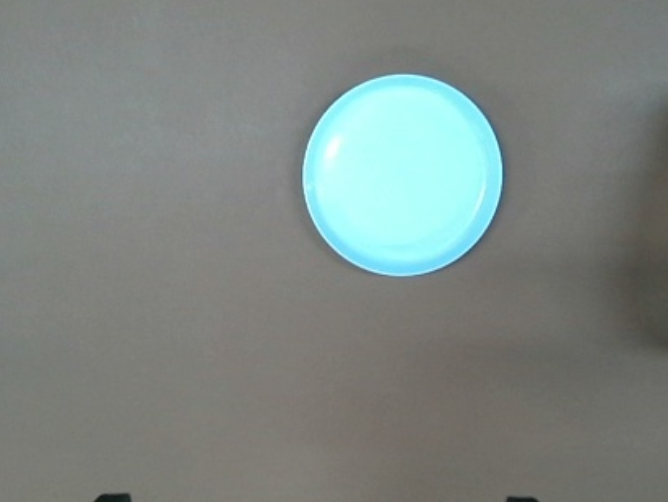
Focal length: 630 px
**i need the depth for the blue plate seen at column 403, row 176
[centimeters] A rough figure will do. Digits only.**
60

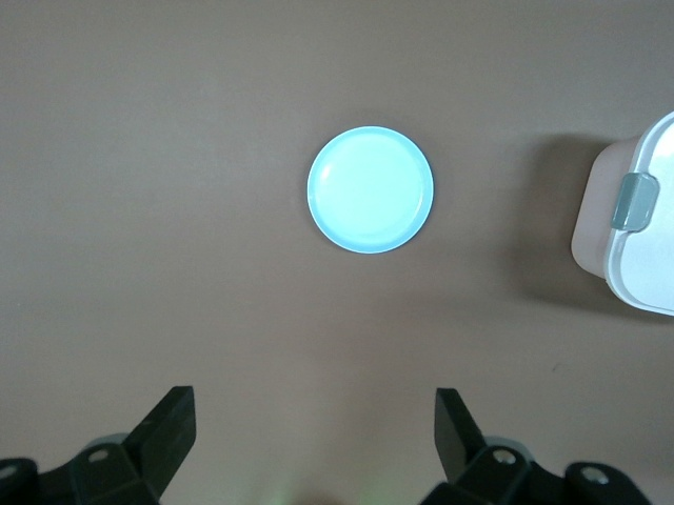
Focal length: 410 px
**i need the depth for the blue plate seen at column 371, row 190
[centimeters] A rough figure will do. Digits only.**
61

